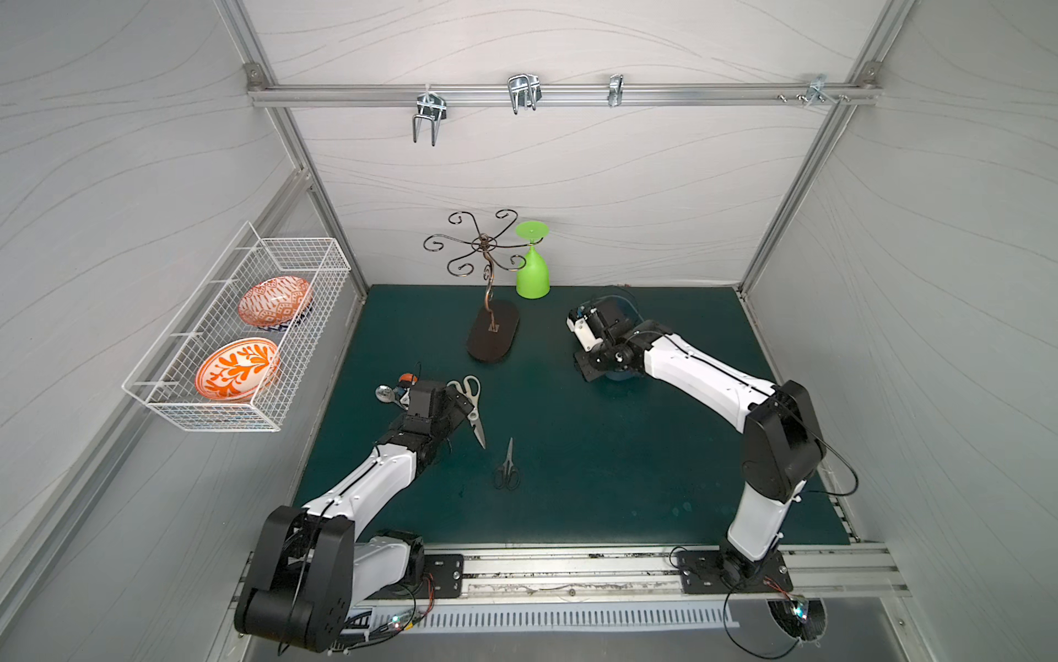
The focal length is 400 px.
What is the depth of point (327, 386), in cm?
107.1
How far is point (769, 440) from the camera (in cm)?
47.1
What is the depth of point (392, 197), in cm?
102.6
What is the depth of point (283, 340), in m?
0.609
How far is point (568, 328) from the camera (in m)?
0.854
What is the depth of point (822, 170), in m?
0.943
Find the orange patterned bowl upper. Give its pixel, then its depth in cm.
(270, 303), 73.6 cm
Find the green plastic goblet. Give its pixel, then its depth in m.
(532, 273), 0.945 m
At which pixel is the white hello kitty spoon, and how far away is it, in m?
(386, 395), 0.982 m
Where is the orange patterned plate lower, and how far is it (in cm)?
(250, 365), 65.3 cm
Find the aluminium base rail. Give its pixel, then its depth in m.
(493, 575), 0.764 m
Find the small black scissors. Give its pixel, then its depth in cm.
(506, 475), 87.2 cm
